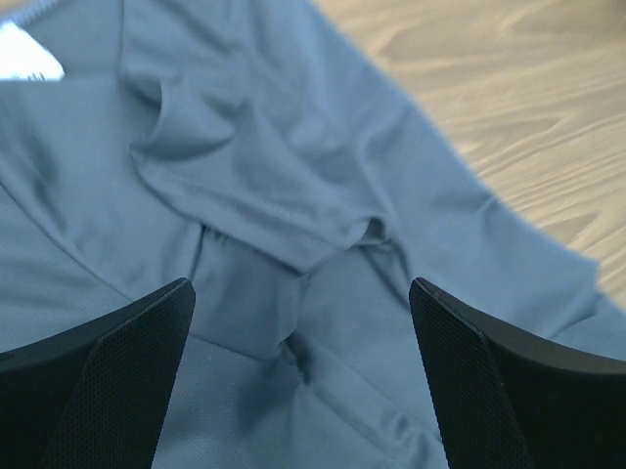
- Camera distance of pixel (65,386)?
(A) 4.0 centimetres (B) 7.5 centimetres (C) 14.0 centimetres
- (B)
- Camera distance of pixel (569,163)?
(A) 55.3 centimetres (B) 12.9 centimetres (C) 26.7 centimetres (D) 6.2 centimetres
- (C)
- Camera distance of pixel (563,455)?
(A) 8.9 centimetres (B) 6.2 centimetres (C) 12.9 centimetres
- (B)
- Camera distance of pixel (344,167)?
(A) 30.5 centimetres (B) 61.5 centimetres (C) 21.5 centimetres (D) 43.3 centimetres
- (C)
